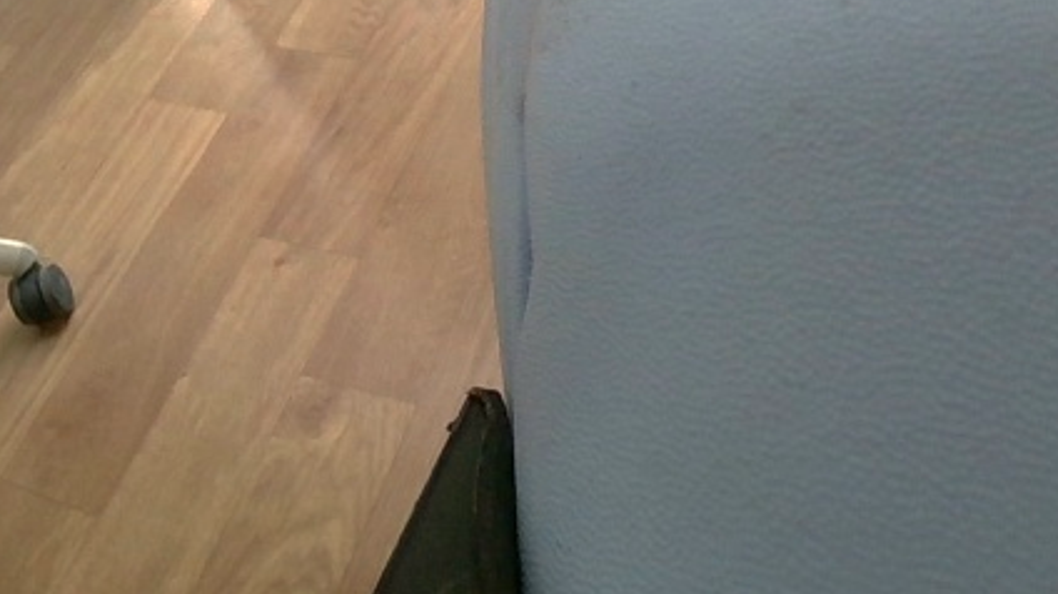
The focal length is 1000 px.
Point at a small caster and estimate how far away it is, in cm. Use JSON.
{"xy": [41, 293], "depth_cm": 89.2}
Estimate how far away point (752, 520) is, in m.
0.07
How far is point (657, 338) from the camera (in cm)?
7.0
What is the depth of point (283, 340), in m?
0.84
